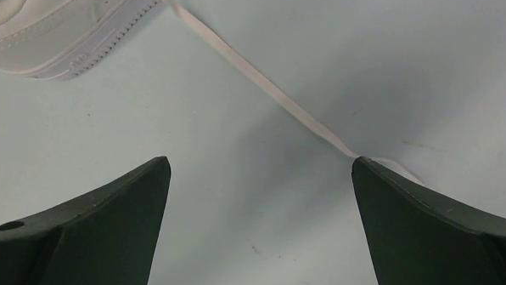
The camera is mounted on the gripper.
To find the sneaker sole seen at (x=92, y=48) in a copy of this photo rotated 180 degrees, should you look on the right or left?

Right

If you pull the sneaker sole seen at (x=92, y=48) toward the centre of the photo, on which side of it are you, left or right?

Right

